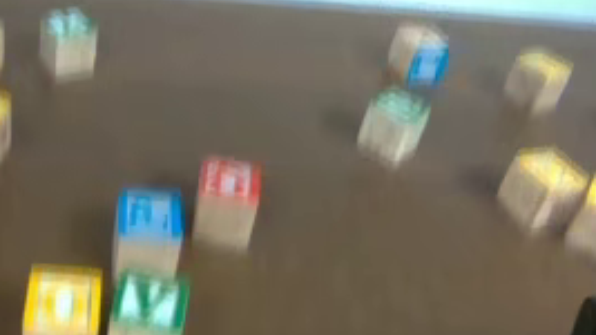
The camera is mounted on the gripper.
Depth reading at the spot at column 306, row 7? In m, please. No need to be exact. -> Along the camera's viewing axis, the spot at column 306, row 7 is 0.65 meters out.
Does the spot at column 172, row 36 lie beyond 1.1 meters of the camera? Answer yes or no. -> no
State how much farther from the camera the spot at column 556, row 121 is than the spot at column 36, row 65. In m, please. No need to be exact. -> How much farther the spot at column 556, row 121 is than the spot at column 36, row 65 from the camera: 0.10 meters.
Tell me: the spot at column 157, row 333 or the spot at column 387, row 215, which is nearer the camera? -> Between the spot at column 157, row 333 and the spot at column 387, row 215, the one that comes first in depth is the spot at column 157, row 333.
